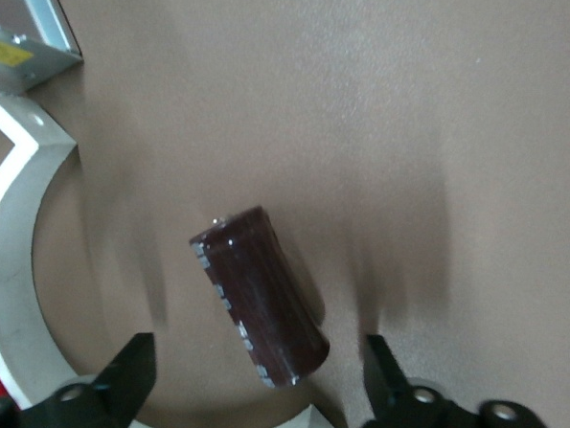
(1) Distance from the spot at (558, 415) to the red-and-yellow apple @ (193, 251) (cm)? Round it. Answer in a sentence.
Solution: This photo doesn't show any red-and-yellow apple.
(2) Do you see a dark brown cylindrical capacitor anywhere?
Solution: Yep.
(3) i need the depth for the spot at (243, 124)
Use cm. Round it. Answer in a sentence.
Solution: It's 15 cm away.
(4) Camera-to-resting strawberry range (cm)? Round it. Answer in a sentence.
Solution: I don't see any resting strawberry in this image.
